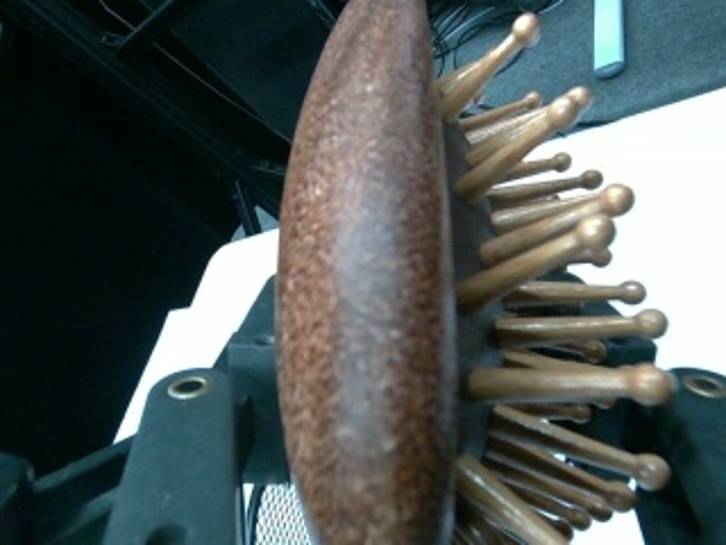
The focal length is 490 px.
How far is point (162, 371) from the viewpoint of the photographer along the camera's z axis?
50.2 cm

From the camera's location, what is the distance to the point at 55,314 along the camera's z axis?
3.881 ft

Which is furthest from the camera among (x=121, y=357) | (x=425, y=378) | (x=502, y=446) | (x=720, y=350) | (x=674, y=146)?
(x=121, y=357)

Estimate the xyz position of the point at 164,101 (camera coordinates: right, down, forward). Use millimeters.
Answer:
(-522, -452, 1312)

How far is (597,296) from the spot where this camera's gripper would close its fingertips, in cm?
4.1

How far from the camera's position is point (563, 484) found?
72 millimetres

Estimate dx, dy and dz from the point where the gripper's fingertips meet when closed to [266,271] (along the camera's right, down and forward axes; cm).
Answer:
(-11.2, -0.8, 40.2)

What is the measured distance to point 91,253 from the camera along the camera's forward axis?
1273mm

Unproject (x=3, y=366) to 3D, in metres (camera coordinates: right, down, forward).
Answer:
(-0.778, 0.204, 1.085)

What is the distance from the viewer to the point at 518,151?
0.073 metres

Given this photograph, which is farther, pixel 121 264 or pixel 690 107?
pixel 121 264

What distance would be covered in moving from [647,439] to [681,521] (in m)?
0.014

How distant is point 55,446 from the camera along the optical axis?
115.5 cm

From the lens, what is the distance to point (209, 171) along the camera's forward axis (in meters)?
1.510

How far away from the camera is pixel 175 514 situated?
2.10 inches

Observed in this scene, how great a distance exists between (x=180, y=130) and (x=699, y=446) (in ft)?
4.761

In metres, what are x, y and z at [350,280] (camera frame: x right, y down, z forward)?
(-0.001, 0.001, 0.057)

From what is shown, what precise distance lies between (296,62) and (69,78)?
0.608m

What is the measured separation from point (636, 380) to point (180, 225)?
1569 mm

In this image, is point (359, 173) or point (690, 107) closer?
point (359, 173)

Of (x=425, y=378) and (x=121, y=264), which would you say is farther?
(x=121, y=264)

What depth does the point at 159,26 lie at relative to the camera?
1.139 metres

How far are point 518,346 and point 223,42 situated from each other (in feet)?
5.176

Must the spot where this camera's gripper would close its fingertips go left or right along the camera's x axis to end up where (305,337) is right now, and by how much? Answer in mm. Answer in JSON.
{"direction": "left", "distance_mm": 19}

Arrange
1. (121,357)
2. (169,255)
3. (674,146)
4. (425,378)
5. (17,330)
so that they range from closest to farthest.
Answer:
(425,378), (674,146), (17,330), (121,357), (169,255)

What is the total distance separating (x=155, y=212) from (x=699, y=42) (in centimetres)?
142.4

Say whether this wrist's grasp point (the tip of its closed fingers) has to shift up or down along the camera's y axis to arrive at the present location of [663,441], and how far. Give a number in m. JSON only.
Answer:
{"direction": "down", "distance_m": 0.018}
